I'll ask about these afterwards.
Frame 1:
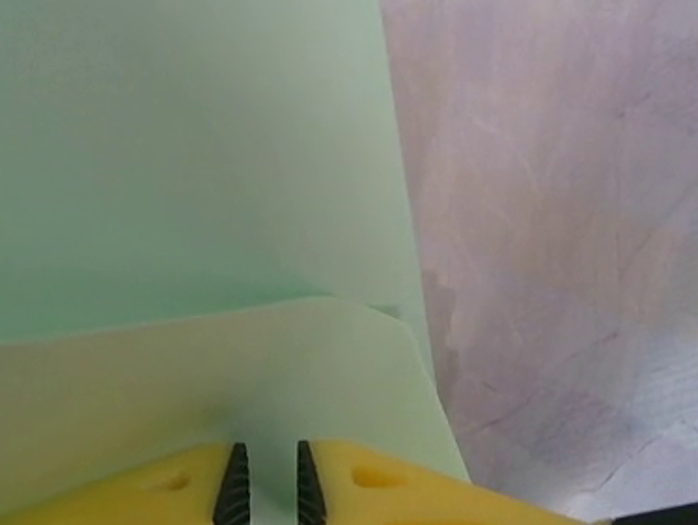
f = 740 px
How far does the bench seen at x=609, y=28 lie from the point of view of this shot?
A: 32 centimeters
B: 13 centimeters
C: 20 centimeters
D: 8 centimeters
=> B
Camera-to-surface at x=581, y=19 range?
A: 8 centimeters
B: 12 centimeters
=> B
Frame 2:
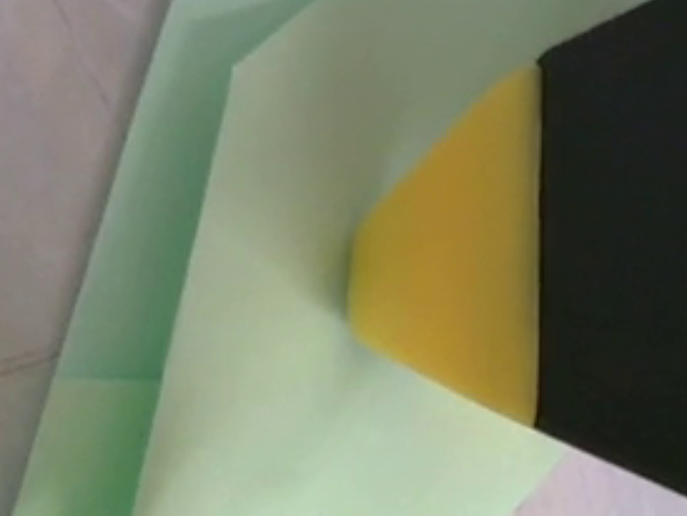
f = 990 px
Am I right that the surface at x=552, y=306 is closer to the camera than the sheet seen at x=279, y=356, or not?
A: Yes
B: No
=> A
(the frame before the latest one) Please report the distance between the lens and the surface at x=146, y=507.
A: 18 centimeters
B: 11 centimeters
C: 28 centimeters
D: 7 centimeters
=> D
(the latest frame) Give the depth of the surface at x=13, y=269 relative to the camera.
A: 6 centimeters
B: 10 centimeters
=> B
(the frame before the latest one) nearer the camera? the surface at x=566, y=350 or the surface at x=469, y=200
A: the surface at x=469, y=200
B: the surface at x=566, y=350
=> A
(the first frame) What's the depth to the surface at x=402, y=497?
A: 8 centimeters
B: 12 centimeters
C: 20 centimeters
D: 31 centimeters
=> A
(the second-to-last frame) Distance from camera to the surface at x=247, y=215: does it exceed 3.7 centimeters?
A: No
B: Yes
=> B
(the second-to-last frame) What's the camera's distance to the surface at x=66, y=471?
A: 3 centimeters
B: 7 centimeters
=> B
